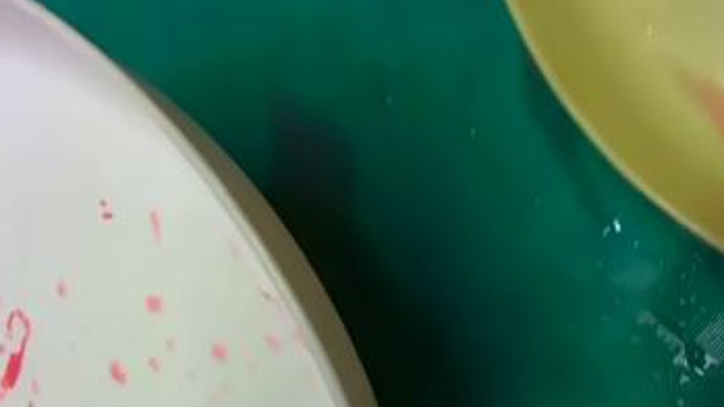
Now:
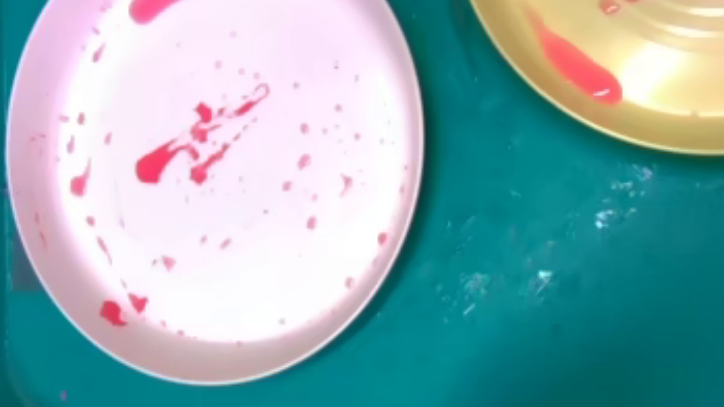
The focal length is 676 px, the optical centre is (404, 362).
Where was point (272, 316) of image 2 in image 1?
out of view
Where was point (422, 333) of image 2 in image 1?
out of view
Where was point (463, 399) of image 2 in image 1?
out of view
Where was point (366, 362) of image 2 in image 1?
out of view
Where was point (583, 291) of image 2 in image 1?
out of view
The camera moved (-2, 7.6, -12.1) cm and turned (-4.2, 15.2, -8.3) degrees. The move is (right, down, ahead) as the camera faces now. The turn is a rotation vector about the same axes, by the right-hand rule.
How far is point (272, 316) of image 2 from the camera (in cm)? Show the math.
Same point in image 1: out of view, so can't triangulate
Depth ~ 28.3 cm
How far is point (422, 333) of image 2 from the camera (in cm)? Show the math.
Same point in image 1: out of view, so can't triangulate
Depth ~ 27.2 cm
